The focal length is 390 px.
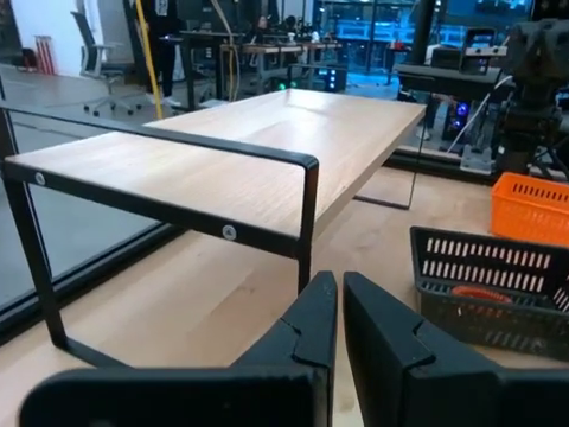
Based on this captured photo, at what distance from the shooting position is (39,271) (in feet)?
0.884

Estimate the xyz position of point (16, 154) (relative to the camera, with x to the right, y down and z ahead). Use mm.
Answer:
(-165, -36, 242)

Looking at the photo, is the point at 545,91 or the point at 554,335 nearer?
the point at 554,335

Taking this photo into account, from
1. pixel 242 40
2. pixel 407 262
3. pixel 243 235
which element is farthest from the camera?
pixel 242 40

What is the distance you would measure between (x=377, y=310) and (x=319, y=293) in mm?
15

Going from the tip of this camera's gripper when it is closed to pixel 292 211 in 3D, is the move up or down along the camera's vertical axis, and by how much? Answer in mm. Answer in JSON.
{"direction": "up", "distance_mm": 21}

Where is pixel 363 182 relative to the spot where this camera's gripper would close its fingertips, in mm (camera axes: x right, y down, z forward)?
(36, -40, 138)

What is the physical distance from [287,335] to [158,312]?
291 mm

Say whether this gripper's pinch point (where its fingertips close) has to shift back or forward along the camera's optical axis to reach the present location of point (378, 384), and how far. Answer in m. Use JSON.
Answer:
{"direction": "back", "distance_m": 0.037}

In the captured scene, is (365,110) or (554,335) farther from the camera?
(365,110)

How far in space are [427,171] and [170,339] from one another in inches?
21.54

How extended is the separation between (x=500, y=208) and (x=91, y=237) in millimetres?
1934

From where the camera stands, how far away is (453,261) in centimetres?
37.3

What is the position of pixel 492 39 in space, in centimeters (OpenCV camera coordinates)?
(26.6, -22.2, 47.9)

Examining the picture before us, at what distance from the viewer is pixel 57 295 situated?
325 millimetres

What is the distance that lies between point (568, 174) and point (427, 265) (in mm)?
382

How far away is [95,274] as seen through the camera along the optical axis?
35.9 centimetres

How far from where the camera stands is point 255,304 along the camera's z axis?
34.7 cm

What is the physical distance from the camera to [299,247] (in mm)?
161

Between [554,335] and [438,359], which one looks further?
[554,335]

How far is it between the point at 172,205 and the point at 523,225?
0.437 metres

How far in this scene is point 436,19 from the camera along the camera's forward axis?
103.8 centimetres

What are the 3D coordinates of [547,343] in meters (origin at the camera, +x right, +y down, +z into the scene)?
(0.201, 0.099, 0.282)

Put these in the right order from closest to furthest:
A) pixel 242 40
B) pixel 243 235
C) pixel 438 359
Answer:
pixel 438 359
pixel 243 235
pixel 242 40

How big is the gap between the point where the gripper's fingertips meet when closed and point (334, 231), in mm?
372

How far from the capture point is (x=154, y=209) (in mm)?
191

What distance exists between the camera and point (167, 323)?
0.321 meters
